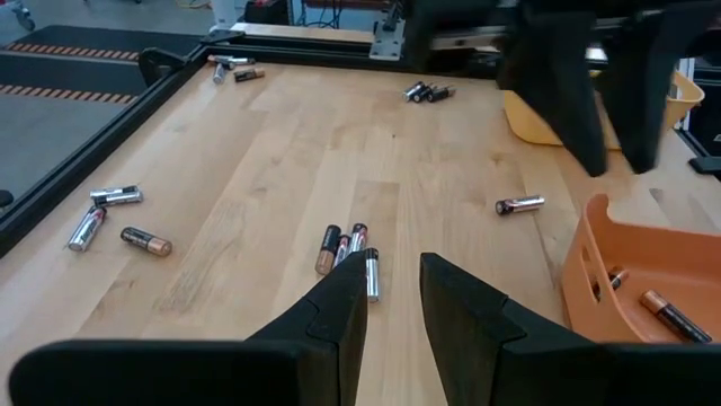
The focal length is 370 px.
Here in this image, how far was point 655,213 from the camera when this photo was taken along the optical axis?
38.5 cm

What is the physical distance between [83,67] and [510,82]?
10.619 feet

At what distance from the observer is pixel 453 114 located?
52.1cm

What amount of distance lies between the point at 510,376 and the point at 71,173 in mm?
480

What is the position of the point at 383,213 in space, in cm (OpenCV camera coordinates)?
(2.1, 0.7, 37.6)

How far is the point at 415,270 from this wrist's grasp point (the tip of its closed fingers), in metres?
0.223

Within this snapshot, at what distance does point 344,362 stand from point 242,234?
305 mm

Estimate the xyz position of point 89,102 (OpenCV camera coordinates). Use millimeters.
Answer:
(-1667, -638, 2199)

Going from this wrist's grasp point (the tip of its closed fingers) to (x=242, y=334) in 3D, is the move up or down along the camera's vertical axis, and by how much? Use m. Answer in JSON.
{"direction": "down", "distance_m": 0.079}

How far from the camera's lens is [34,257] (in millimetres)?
325

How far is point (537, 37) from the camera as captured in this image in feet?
0.587

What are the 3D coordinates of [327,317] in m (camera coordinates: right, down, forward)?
(-0.007, 0.020, 0.066)

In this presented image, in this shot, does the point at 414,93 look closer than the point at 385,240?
No

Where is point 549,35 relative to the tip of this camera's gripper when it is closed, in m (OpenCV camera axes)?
(0.081, -0.103, 0.068)

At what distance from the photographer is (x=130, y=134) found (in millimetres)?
467

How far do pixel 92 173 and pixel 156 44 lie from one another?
119.84 inches

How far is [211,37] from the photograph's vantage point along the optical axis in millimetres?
652

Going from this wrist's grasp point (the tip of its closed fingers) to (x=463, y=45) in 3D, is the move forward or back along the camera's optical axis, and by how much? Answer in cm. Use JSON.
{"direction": "forward", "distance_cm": 8.5}

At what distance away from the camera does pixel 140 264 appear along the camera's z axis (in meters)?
0.324

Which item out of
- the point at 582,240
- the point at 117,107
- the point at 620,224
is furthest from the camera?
the point at 117,107

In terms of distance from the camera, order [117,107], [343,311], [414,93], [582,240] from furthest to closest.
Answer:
1. [117,107]
2. [414,93]
3. [582,240]
4. [343,311]

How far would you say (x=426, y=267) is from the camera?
0.099 metres

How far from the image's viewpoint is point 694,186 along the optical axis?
16.49 inches

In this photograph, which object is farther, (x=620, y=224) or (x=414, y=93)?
(x=414, y=93)

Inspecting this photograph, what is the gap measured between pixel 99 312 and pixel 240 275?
111mm

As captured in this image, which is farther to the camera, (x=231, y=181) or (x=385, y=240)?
(x=231, y=181)

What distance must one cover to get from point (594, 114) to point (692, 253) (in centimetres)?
22.9
